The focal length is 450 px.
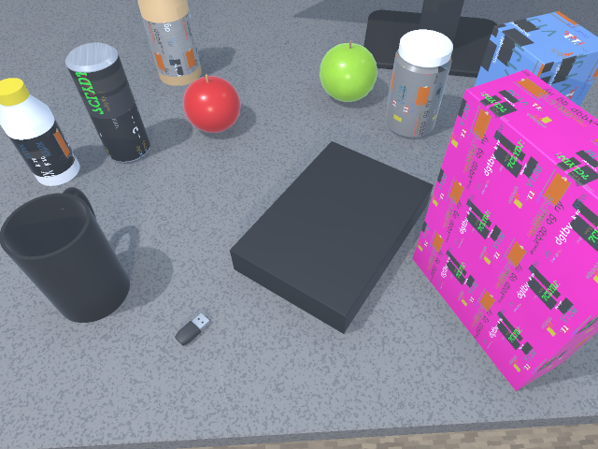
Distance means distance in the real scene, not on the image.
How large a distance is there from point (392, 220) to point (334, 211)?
0.060 meters

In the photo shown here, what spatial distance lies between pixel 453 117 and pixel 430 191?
0.600ft

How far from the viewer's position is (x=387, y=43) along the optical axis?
2.374 feet

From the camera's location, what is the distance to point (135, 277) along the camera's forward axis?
469mm

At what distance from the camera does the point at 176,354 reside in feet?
1.367

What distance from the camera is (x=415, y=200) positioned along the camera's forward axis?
1.574 ft

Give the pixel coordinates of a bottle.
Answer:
(35, 133)

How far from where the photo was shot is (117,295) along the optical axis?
439 millimetres

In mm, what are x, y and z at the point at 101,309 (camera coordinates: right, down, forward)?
(-184, 79, 431)

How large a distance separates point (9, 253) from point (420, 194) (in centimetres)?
38.1

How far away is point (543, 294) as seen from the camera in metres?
0.314

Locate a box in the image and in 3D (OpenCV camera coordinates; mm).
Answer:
(548,224), at (160, 0, 287)

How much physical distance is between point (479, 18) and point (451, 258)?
1.832 ft

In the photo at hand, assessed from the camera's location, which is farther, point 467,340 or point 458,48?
point 458,48

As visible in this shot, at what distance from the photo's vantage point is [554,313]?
311 mm

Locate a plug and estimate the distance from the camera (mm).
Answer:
(192,329), 421 mm

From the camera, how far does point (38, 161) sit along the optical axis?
1.709 ft

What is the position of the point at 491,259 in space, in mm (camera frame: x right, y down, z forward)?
(152, 28, 353)

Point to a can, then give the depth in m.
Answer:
[108,100], 0.502 m

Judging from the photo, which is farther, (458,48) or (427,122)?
(458,48)

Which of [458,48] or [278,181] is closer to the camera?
[278,181]
